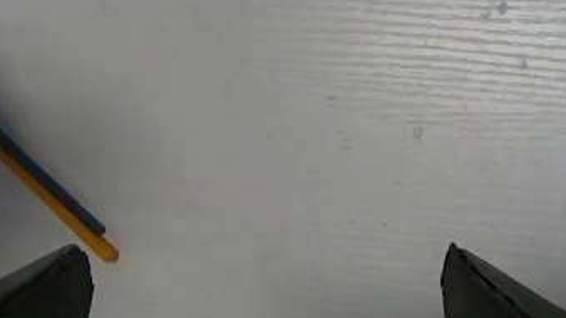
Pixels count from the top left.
(1) In the left-right direction, how far is the chopstick from the fingers? Use a full sentence.
Solution: I need to move sideways to line up with the chopstick, and the move is 0.128m to the left.
(2) how far ahead along the gripper direction is the chopstick
Use a full sentence.
Solution: Along the gripper's pointing direction, the chopstick lies ahead of the fingertips by 0.137m.
